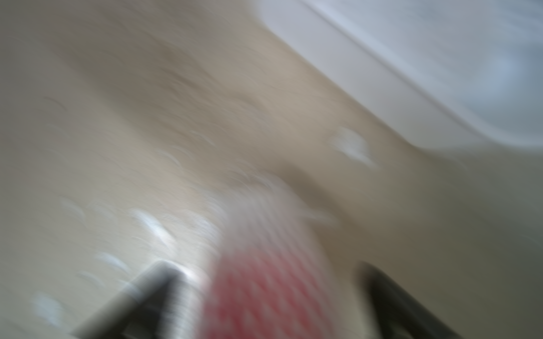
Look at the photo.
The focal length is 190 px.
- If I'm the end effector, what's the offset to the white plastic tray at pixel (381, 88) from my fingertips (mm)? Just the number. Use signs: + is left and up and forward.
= (-71, +76, +71)
